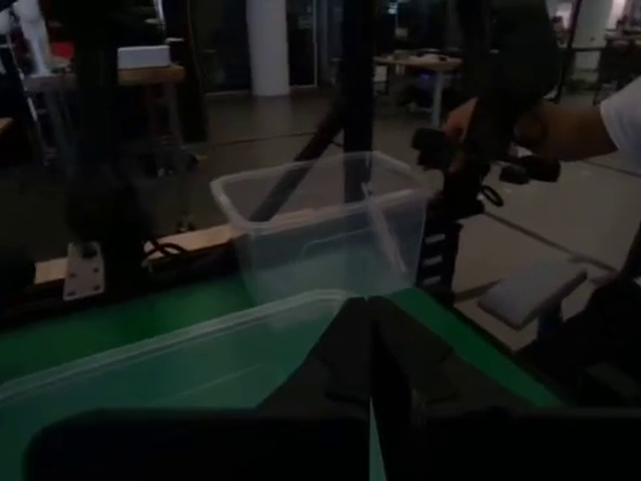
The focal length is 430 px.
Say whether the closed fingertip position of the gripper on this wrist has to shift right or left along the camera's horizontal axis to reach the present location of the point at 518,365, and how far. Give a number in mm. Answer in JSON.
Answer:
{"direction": "right", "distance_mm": 201}

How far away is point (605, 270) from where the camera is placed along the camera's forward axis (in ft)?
7.026

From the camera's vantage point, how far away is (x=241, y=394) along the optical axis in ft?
1.074

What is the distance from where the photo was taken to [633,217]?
107.35 inches

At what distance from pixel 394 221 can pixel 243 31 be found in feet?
17.148

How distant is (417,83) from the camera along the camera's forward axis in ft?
15.935

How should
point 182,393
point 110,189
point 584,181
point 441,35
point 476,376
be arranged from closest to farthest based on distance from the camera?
1. point 476,376
2. point 182,393
3. point 110,189
4. point 584,181
5. point 441,35

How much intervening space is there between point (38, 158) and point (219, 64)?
108.61 inches

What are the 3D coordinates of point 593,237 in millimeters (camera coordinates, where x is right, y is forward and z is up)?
(1574, 2466, 19)

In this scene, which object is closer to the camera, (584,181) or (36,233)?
(36,233)

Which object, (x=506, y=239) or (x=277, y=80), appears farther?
(x=277, y=80)

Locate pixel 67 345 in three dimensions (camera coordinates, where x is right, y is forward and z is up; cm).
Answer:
(-30.1, 51.0, -12.5)

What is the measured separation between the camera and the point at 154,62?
8.134 feet

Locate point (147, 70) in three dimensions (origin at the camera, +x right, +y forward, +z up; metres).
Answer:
(-0.974, 2.434, 0.958)

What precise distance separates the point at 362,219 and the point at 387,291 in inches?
5.37

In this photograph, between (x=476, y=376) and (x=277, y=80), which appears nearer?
(x=476, y=376)

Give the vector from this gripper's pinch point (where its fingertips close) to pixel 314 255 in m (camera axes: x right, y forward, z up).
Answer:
(-0.018, 0.405, 0.002)

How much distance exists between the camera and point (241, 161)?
3.818 metres

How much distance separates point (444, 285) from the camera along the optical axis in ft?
2.775

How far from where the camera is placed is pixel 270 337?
12.61 inches

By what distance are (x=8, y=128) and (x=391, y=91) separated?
3.829m

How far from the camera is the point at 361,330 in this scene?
8.4cm

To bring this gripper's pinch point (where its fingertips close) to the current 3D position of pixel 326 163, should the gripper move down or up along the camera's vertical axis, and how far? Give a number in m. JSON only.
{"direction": "up", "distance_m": 0.136}

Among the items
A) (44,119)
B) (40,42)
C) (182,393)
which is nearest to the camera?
(182,393)

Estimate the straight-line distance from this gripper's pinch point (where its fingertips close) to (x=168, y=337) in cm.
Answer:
22.3

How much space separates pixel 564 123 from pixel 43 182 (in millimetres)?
3476

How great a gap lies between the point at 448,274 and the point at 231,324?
616 millimetres
